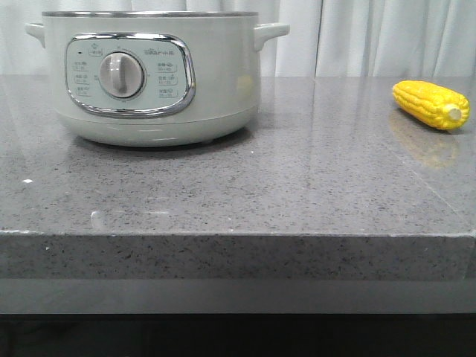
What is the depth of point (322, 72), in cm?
83.0
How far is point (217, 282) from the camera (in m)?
0.291
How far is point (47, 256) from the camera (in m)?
0.258
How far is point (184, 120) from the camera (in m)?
0.356
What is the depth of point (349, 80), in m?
0.847
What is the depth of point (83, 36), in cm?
33.1
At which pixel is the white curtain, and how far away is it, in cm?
(323, 38), 80.0 cm
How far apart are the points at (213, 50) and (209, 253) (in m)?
0.197
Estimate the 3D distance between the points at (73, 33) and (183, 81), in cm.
11.0
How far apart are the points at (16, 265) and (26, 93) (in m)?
0.730
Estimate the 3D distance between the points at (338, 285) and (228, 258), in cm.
9.7
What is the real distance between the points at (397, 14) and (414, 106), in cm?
42.0
